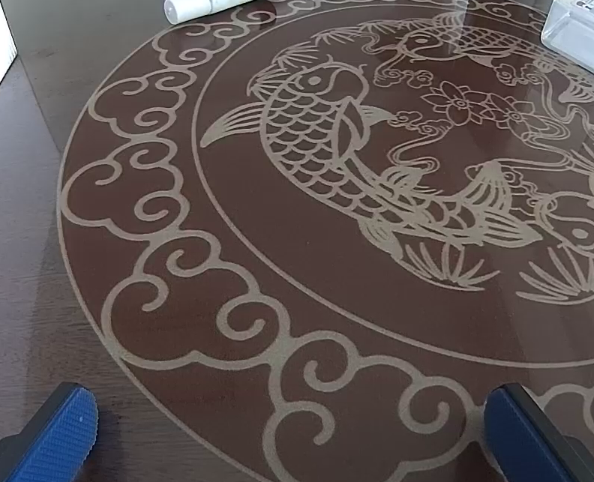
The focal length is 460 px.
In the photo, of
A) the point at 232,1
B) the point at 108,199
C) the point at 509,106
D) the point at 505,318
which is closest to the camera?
the point at 505,318

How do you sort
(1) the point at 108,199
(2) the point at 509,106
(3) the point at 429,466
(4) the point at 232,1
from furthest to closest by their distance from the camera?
(4) the point at 232,1 → (2) the point at 509,106 → (1) the point at 108,199 → (3) the point at 429,466

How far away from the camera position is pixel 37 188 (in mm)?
162

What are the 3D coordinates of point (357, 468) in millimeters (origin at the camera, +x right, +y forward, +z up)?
(15, 104, -56)

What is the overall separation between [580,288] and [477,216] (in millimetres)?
45

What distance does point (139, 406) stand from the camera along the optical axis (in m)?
0.11

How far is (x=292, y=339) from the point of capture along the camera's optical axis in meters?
0.13

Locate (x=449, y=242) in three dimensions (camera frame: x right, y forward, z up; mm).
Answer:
(51, 148, 0)

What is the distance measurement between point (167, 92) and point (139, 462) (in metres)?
0.16

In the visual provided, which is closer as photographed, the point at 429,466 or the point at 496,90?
the point at 429,466

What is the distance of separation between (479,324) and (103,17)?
278 mm

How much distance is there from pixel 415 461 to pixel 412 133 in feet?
0.41

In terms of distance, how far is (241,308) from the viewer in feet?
0.43

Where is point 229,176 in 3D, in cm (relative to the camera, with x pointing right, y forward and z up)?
(-2.4, 16.4, 2.3)

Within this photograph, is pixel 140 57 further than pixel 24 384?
Yes

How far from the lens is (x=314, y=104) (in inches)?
7.55

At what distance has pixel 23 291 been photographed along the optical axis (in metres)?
0.13

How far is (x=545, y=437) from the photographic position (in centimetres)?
7.9

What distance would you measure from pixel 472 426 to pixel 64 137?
18.9 centimetres

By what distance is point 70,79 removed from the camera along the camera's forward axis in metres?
0.21

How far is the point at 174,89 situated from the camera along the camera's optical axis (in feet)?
0.66

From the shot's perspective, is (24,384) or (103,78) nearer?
(24,384)

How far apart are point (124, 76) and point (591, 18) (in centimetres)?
26.6
